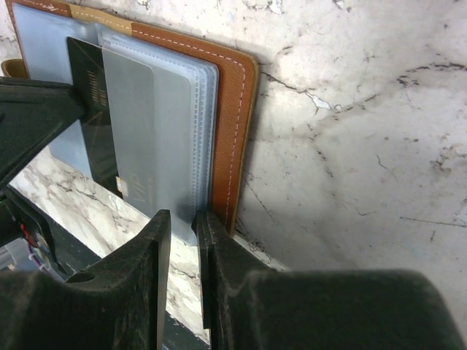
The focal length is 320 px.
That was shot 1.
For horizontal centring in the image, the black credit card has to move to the right.
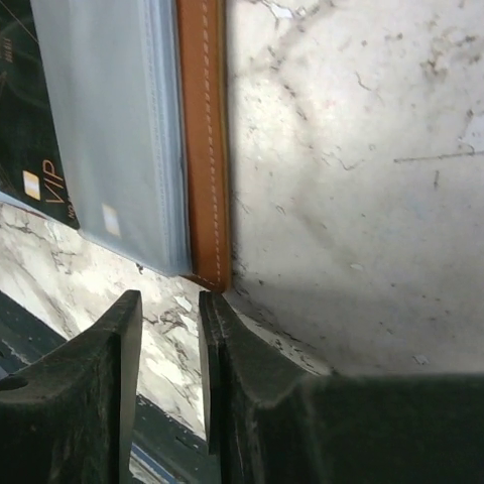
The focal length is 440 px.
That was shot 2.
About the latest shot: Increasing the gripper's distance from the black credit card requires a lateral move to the right.
